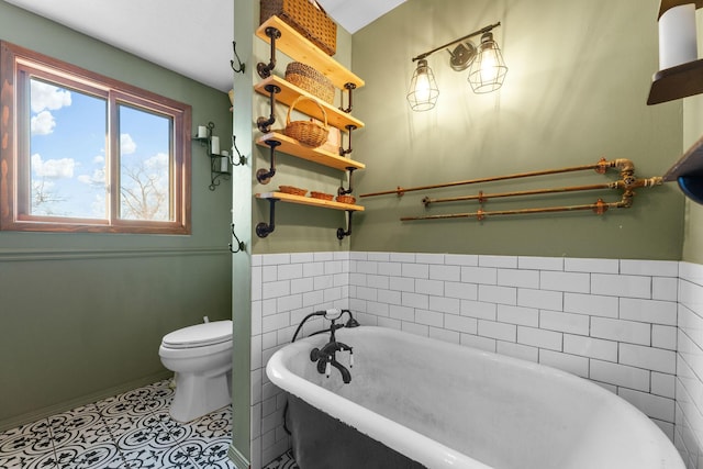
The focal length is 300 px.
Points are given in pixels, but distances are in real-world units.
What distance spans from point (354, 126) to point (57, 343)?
7.98 ft

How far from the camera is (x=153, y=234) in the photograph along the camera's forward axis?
93.7 inches

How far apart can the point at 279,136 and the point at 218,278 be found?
1.86 m

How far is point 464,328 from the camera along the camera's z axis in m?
1.62

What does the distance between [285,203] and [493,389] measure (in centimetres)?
142

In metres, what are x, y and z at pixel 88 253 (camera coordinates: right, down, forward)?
(-1.83, 0.13, 2.06)

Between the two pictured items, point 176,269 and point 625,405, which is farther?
point 176,269

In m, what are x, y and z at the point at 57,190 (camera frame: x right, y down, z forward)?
(-2.02, -0.30, 2.04)

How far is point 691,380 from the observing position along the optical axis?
3.14 feet

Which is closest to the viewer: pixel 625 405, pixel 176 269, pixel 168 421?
pixel 625 405

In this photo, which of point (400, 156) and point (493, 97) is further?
point (400, 156)

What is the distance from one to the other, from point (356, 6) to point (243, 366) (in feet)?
7.54

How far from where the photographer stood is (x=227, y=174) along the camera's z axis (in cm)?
285

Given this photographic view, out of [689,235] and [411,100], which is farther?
[411,100]

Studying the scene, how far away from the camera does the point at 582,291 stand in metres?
1.30

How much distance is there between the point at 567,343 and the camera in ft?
4.36

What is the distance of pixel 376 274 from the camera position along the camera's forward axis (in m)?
2.01

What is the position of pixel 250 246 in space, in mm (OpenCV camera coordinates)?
(-524, 63, 1545)

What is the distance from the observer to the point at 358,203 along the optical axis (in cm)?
212

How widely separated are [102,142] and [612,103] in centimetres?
314

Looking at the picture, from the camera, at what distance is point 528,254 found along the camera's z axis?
4.73 feet

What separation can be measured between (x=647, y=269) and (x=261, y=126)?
1.83 metres

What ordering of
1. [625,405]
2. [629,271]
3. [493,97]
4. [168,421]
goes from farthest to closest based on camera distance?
[168,421], [493,97], [629,271], [625,405]
